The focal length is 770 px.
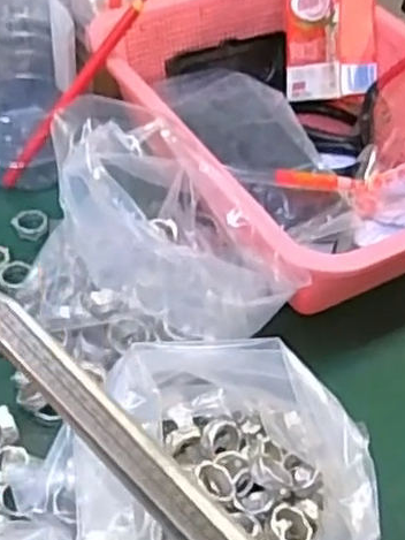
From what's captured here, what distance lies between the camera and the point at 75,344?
43.4 cm

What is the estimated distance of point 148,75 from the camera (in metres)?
0.614

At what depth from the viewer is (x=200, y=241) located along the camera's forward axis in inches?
18.91

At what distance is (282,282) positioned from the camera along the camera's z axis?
430 mm

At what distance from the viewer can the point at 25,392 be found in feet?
1.442

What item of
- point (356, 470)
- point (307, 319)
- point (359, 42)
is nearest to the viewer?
point (356, 470)

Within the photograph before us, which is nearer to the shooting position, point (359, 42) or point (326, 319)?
point (326, 319)

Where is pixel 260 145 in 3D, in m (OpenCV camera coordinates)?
(0.041, -0.086, 0.554)

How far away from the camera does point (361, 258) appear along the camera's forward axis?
442 mm

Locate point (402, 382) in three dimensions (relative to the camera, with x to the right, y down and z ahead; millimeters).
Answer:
(122, 69, 465)

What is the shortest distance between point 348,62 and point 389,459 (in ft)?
1.027

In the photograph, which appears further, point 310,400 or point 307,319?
point 307,319

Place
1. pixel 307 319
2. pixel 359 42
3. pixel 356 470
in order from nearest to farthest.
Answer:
pixel 356 470
pixel 307 319
pixel 359 42

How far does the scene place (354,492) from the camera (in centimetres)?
30.0

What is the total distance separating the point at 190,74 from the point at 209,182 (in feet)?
0.671

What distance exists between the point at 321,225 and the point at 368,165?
2.68 inches

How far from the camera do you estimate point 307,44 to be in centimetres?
61.9

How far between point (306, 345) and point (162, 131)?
0.159m

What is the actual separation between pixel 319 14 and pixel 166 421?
363 mm

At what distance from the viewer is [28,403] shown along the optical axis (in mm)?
431

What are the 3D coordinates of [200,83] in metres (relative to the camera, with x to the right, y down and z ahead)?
(-0.001, -0.144, 0.618)

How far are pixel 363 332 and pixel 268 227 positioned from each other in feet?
0.356
